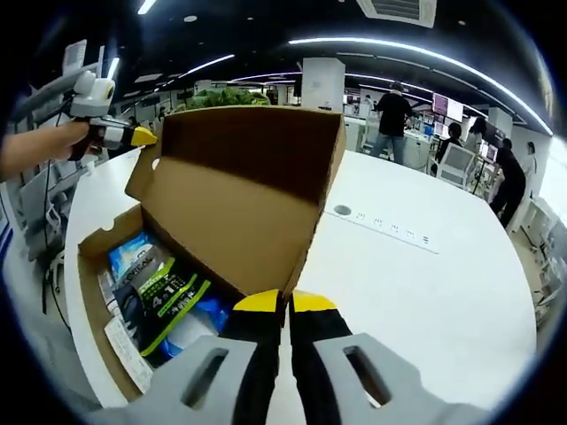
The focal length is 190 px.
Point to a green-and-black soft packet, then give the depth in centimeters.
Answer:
(159, 297), 15.6 centimeters

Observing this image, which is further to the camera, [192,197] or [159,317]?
[192,197]

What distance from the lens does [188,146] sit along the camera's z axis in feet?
0.763

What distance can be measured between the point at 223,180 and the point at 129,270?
0.683 feet

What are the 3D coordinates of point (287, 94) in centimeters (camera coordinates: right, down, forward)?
(10.9, -376.8, 528.6)

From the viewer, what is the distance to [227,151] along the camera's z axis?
196 millimetres

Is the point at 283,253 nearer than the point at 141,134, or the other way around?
the point at 283,253

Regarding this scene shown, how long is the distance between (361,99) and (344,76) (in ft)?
3.024

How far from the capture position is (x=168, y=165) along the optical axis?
0.259 meters

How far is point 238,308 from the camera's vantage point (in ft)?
0.275

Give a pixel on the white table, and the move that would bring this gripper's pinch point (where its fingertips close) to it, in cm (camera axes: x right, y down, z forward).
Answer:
[425,301], offset (21.0, 8.9, 7.5)

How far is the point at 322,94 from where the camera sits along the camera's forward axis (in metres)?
4.594

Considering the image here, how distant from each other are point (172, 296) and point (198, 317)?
56mm

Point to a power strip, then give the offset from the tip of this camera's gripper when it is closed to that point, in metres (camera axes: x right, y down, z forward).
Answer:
(381, 226), offset (0.201, -0.019, 0.240)

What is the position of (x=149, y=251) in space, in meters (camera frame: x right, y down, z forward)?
(-0.214, 0.068, 0.235)

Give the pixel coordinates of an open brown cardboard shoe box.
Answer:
[93,310]

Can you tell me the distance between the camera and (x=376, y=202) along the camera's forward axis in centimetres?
45.4

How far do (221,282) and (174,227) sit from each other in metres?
0.102

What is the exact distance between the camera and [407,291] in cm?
22.5

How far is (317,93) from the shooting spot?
15.215 ft

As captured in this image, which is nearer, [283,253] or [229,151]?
[283,253]
